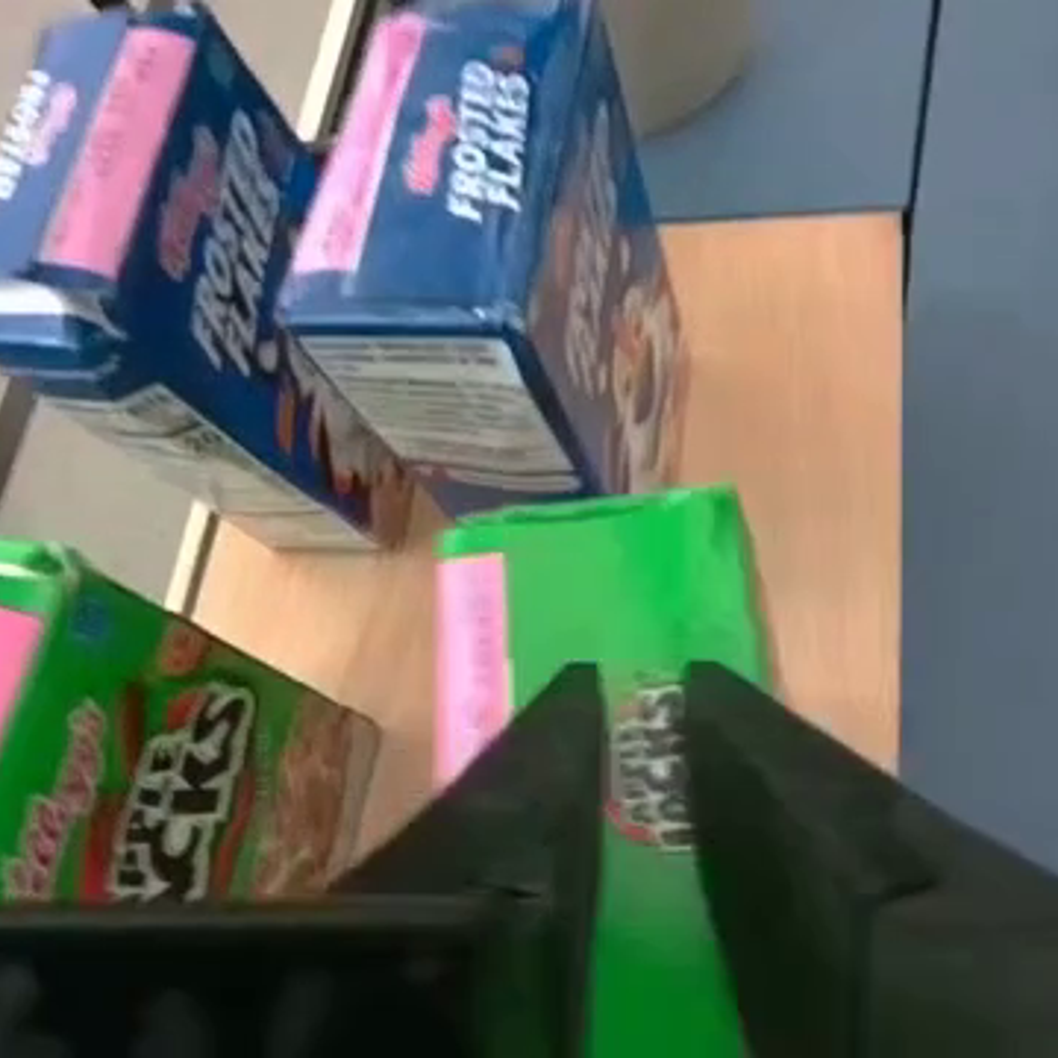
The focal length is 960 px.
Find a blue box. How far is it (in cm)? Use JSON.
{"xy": [148, 180], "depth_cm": 17.1}
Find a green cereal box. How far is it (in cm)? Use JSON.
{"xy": [51, 750], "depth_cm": 14.1}
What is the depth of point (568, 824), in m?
0.068
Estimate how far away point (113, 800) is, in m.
0.155
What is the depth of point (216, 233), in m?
0.190
